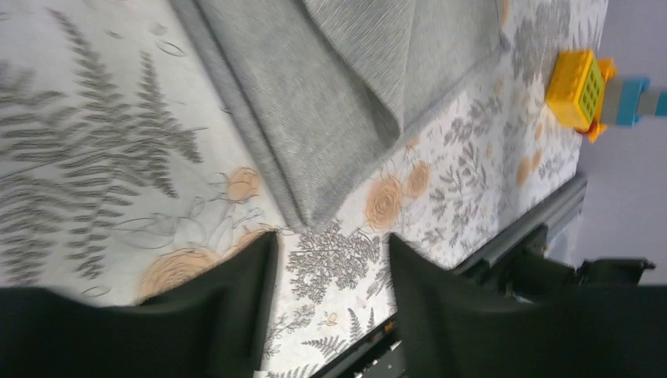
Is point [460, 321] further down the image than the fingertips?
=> yes
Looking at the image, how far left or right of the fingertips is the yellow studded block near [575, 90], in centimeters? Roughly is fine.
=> 28 cm to the right
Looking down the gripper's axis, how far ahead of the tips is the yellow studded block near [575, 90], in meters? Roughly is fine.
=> 0.26 m
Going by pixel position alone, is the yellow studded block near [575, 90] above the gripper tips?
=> yes
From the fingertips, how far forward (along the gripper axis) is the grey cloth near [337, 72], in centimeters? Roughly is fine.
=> 10 cm
